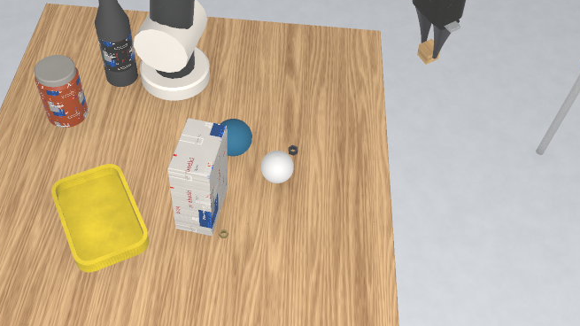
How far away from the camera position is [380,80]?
51.78 inches

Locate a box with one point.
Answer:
[199, 176]

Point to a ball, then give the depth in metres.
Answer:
[237,136], 1.127 metres

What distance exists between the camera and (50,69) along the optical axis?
1.108m

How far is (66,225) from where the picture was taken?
41.00 inches

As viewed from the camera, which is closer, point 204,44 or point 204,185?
point 204,185

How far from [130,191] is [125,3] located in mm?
1869

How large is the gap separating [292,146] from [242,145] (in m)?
0.102

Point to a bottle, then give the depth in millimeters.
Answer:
(114, 34), 1154 millimeters

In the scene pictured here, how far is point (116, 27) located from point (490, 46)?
1990mm

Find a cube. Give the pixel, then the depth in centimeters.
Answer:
(427, 51), 106.2 centimeters

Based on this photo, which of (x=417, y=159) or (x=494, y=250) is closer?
(x=494, y=250)

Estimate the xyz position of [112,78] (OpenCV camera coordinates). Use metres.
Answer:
(-0.336, -0.160, 1.242)

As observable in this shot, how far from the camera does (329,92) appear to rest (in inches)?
50.60

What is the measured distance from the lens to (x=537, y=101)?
256.9cm

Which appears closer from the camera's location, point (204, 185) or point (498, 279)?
point (204, 185)

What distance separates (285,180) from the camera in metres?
1.124

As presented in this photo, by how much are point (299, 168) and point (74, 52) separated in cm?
52.1

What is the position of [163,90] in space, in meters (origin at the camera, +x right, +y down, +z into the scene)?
(-0.236, -0.135, 1.221)

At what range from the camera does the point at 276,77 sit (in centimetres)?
130.1

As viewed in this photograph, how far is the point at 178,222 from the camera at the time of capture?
106.1cm
